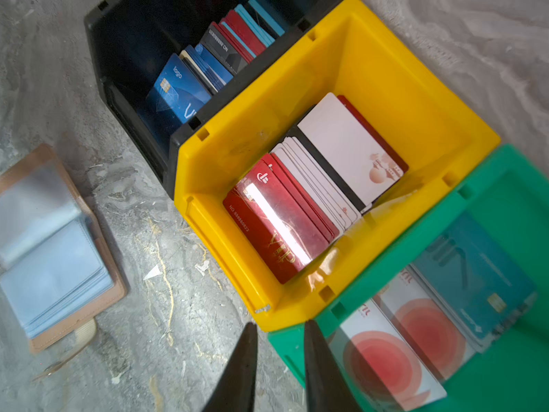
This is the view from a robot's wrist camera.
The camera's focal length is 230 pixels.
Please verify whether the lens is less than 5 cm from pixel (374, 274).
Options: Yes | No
No
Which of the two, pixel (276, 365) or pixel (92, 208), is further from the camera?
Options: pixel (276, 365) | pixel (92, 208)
pixel (92, 208)
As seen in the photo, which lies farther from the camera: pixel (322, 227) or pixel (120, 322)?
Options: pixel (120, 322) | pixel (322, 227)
pixel (120, 322)
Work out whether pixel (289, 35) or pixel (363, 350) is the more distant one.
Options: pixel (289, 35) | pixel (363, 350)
pixel (363, 350)
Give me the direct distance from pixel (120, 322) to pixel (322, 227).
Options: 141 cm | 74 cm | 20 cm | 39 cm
20 cm
